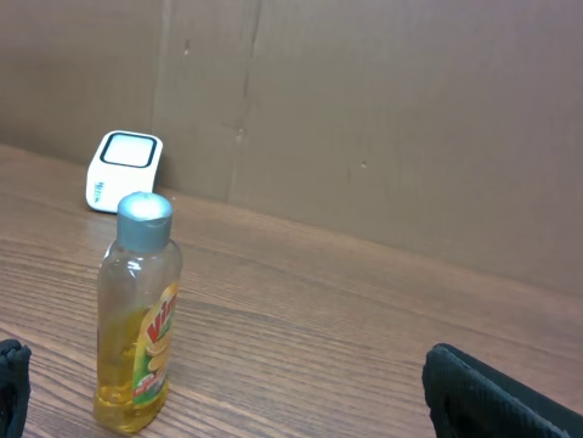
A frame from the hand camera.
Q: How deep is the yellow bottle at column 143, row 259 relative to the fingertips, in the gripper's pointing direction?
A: About 121 millimeters along the axis.
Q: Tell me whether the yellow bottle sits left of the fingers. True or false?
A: true
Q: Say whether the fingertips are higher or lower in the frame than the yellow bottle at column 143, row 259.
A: The fingertips are lower in the frame.
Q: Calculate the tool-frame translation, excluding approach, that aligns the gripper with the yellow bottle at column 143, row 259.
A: It's 52 millimeters left and 43 millimeters down.
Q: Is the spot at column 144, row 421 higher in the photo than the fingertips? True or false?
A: False.
